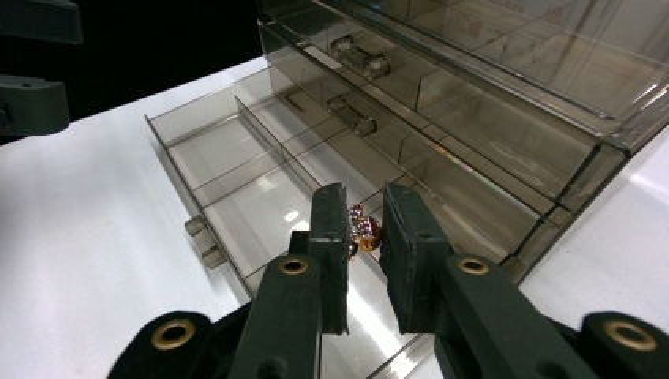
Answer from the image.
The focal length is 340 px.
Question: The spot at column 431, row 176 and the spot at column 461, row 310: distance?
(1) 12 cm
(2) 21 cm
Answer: 1

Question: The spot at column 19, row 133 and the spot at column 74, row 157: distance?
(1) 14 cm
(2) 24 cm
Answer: 1

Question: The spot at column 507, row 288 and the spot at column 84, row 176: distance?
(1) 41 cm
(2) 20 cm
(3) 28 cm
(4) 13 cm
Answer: 3

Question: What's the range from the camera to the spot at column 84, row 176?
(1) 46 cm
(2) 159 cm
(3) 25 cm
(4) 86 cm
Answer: 3

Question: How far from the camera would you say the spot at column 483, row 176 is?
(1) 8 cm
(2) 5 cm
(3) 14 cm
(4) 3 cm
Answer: 3

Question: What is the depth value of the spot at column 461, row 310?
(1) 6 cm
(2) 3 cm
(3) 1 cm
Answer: 1

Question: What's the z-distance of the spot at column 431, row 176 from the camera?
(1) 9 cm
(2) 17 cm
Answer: 2

